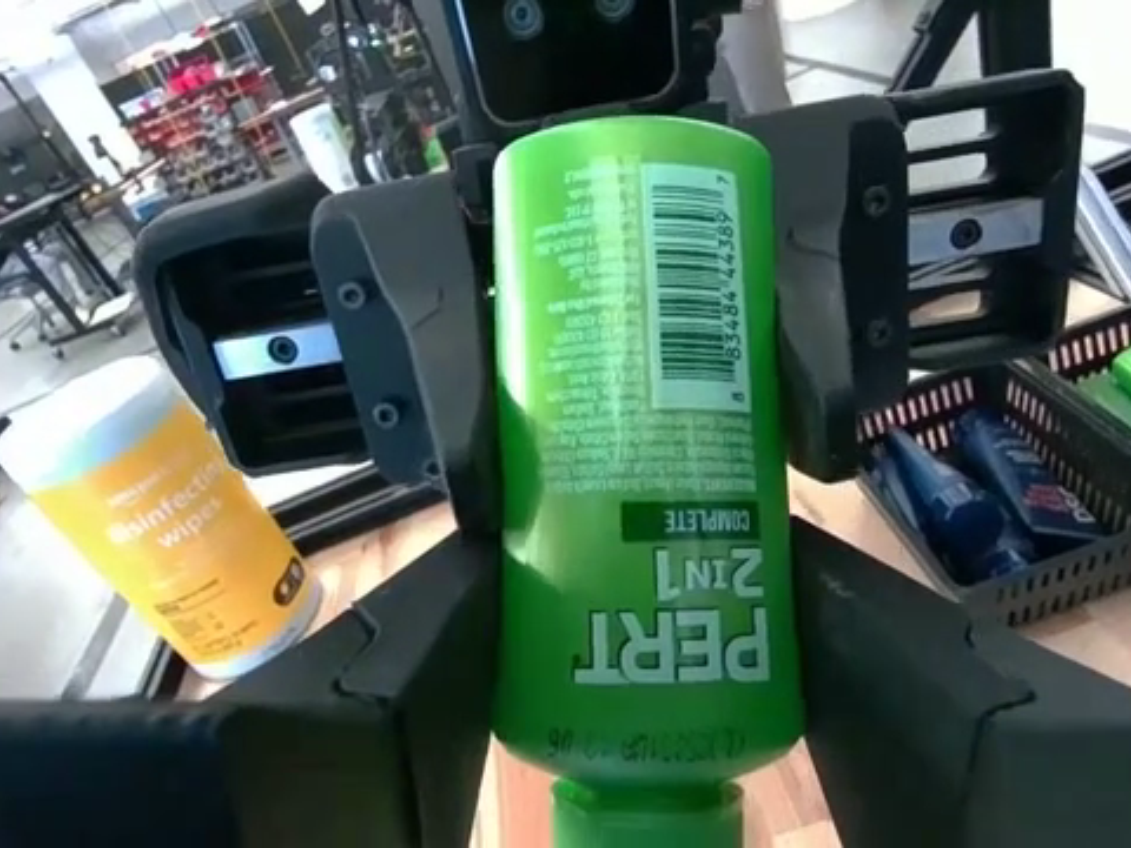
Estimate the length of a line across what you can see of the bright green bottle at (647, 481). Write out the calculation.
Actual size ≈ 3.4 cm
Edges: (503, 481), (785, 481)
Size in the image = 785 - 503 = 282 px
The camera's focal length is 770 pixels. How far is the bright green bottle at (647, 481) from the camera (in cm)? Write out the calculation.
Distance = focal length × actual size / size in the image = 770 × 3.4 / 282 = 9.3 cm
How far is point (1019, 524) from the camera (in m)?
0.372
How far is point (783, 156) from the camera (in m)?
0.128
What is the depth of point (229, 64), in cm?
466.7
